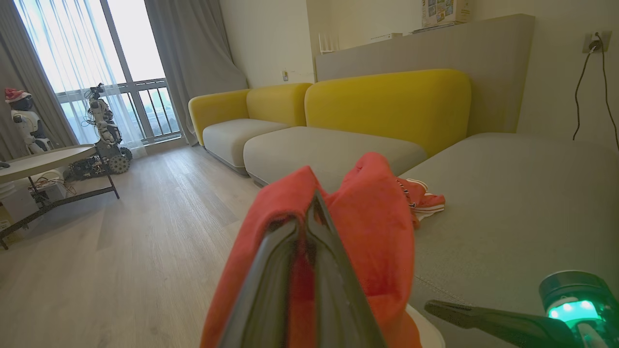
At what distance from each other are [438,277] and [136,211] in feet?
6.267

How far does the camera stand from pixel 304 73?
7.879ft

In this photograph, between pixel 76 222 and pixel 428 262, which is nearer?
pixel 428 262

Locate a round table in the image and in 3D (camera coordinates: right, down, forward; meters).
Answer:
[44, 162], at (-1.676, -0.027, 1.430)

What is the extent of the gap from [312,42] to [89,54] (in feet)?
8.915

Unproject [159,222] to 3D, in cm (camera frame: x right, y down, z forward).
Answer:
(-93.7, 35.2, 148.2)

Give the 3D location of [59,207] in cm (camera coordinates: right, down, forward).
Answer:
(-208.4, 34.6, 189.9)

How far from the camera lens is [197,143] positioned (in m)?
3.427

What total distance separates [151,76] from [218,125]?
160.7 centimetres

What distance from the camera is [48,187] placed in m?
1.918

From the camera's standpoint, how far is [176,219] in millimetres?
1475

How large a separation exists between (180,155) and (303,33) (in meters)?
2.062

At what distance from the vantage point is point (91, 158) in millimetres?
2569

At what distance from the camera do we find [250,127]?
2057 mm

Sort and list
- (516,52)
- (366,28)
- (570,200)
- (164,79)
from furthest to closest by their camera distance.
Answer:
(164,79) > (366,28) > (516,52) > (570,200)

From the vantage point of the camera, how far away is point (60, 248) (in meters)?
1.326

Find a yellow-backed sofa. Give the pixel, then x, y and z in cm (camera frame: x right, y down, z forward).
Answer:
(387, 106), at (45.3, -34.2, 134.5)

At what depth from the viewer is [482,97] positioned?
1216 millimetres

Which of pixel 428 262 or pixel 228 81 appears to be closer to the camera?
pixel 428 262
